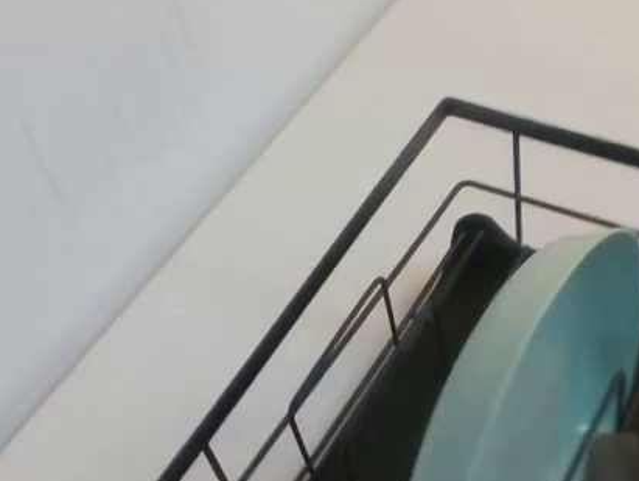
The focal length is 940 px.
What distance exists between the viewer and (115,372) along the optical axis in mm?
551

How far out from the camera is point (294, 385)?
51.4 centimetres

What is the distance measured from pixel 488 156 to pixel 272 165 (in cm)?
14.5

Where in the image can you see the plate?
[521, 435]

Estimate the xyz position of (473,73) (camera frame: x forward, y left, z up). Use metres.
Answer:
(0.651, -0.105, 0.113)

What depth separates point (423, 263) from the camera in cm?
55.1

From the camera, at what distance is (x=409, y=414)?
471 millimetres

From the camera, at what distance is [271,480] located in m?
0.473

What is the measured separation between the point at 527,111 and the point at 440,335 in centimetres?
18.9

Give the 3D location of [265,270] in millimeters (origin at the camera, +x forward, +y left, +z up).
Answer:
(578, 33, -18)

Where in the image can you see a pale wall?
[25,153]

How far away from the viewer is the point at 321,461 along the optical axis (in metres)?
0.466

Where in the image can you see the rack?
(305, 388)

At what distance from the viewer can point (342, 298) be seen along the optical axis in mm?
549

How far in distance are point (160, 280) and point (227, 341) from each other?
7.4 centimetres

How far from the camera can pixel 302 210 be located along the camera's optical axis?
1.984ft

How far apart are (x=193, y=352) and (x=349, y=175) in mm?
158
